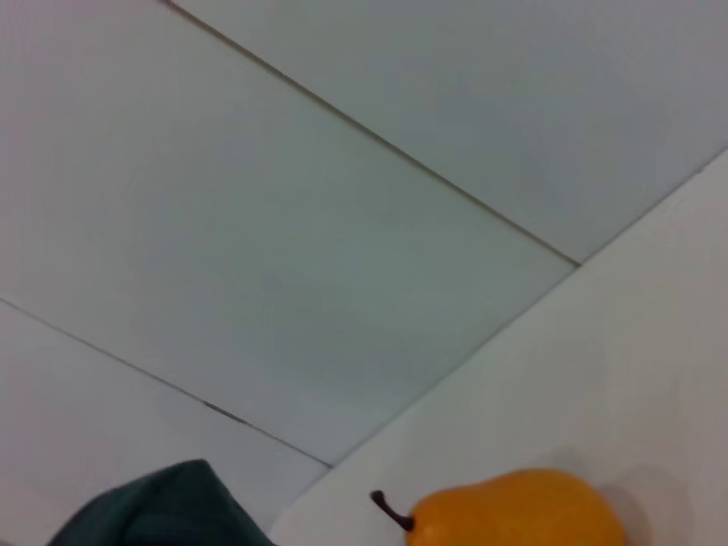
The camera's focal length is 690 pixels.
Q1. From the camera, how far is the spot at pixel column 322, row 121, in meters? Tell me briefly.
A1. Estimated at 0.398 meters.

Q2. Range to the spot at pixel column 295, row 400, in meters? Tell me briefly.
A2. Close to 0.602 meters.

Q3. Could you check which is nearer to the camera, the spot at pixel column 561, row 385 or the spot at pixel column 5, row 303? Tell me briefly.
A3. The spot at pixel column 561, row 385, it seems.

